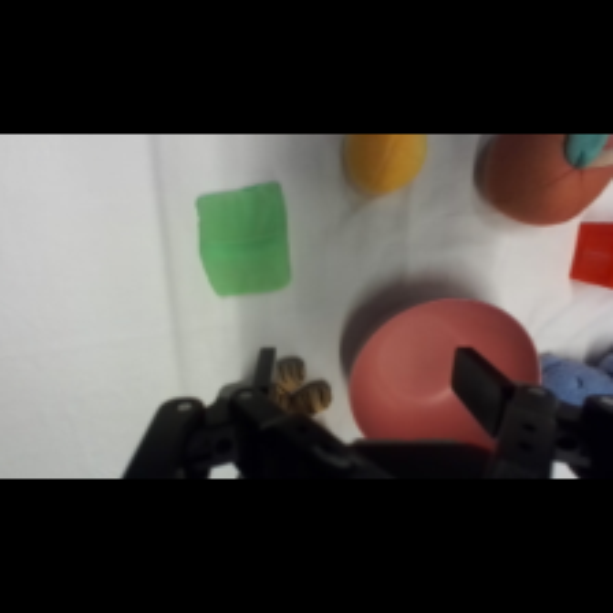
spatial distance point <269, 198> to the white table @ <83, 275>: 20 cm.
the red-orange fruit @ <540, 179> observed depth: 26 cm.
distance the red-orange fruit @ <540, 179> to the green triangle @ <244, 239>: 24 cm.
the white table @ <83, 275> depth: 33 cm.
